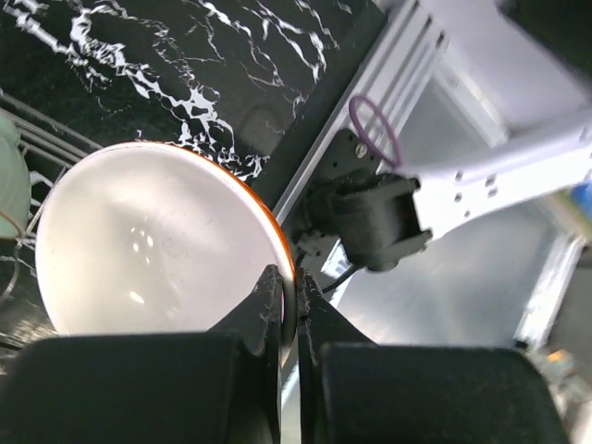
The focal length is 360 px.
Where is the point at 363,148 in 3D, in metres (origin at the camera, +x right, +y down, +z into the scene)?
(0.082, -0.096, 0.451)

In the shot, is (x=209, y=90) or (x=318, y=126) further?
(x=318, y=126)

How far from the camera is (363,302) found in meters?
0.476

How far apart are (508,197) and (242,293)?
26.0cm

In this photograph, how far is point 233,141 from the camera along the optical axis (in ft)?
1.262

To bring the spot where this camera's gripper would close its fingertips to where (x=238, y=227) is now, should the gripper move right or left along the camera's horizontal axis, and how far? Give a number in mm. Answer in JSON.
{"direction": "left", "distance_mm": 24}

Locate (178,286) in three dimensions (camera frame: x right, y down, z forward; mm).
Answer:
(-58, 30, 177)

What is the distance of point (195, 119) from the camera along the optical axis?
1.197 feet

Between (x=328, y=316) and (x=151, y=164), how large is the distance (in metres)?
0.097

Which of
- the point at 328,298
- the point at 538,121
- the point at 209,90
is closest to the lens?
the point at 328,298

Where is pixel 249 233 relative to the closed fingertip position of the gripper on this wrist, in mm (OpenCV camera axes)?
(-18, -16, 4)

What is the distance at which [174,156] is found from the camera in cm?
13.4

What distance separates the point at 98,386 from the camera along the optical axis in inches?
1.21

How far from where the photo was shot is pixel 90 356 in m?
0.033

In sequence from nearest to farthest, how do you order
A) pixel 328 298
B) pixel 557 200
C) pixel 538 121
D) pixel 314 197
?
pixel 328 298, pixel 314 197, pixel 538 121, pixel 557 200

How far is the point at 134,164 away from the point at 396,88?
42.1cm

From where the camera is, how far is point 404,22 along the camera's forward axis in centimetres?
47.8

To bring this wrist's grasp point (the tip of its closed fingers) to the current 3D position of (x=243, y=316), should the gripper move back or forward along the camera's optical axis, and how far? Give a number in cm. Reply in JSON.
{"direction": "back", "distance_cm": 6.0}

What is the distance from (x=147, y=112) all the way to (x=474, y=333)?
57.1cm

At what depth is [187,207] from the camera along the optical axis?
0.161 metres

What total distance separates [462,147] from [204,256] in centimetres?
49.9

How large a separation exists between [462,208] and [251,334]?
28.0cm

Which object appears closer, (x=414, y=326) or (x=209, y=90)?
(x=209, y=90)

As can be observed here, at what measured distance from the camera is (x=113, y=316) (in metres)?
0.169

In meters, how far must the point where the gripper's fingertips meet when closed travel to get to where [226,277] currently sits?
0.037

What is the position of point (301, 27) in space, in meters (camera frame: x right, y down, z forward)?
(0.004, -0.227, 0.411)

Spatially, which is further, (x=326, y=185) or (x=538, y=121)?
(x=538, y=121)
